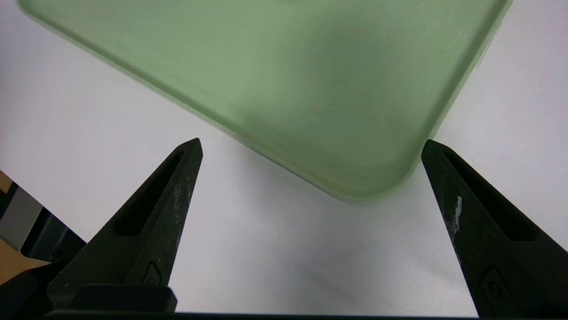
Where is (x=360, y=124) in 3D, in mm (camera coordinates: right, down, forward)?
(48, -25, 188)

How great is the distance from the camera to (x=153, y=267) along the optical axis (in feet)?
0.242

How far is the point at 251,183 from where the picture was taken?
8.14 inches

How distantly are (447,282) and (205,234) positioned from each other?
6.45 inches

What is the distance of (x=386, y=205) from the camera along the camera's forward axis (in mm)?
183

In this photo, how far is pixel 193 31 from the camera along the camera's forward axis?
0.736ft

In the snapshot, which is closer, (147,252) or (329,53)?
(147,252)

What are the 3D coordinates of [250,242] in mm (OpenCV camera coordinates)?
(-25, 57, 204)

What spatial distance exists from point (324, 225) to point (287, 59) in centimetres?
11.7

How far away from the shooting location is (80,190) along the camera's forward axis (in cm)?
24.7

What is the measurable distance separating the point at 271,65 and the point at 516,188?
0.172 meters

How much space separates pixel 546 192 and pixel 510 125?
0.139 ft

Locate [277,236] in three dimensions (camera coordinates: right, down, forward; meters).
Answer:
(-0.006, 0.052, 0.200)

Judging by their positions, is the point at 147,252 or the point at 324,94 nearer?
the point at 147,252

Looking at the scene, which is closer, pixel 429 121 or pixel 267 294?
pixel 429 121

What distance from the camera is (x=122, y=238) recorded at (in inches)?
2.71

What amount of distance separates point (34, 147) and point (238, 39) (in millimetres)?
219

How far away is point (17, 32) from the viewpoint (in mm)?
278

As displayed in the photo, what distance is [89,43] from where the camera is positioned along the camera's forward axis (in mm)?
251

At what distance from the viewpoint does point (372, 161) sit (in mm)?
184
